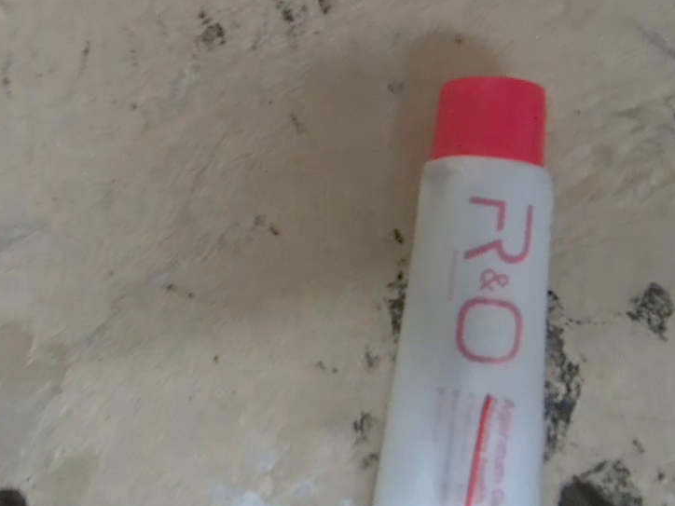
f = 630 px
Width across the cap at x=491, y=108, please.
2.5cm
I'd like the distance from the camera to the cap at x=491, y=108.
15.3cm
